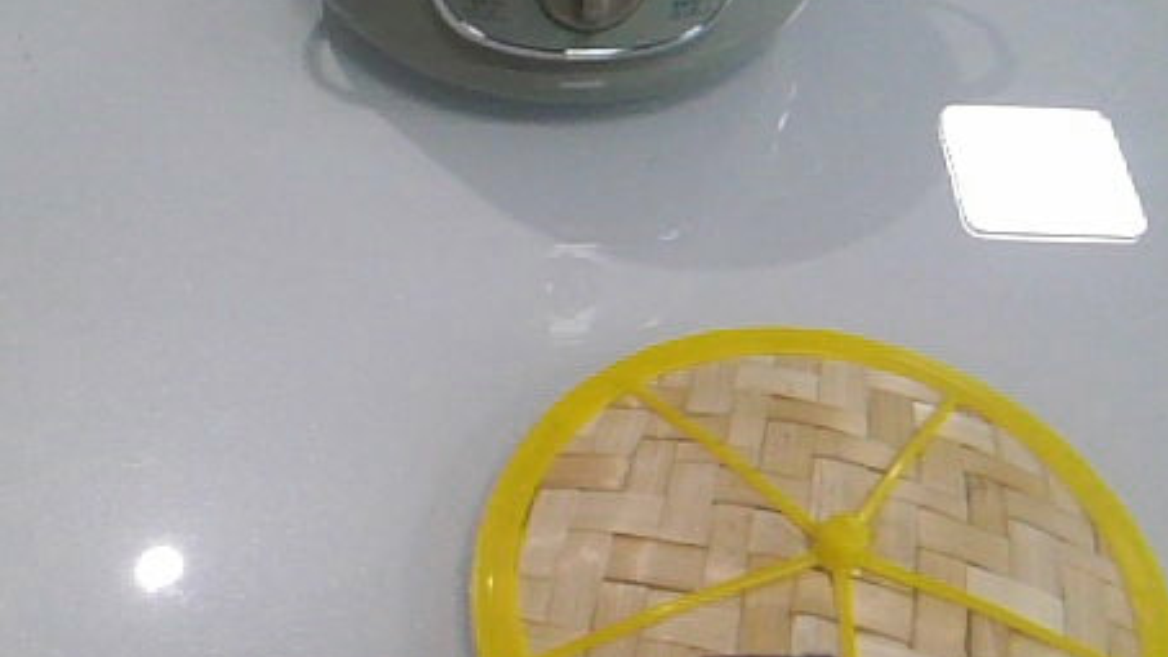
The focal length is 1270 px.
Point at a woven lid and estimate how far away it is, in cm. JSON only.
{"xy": [834, 599], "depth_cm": 37.8}
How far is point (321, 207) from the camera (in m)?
0.521
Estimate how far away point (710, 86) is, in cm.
57.5
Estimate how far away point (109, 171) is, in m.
0.528
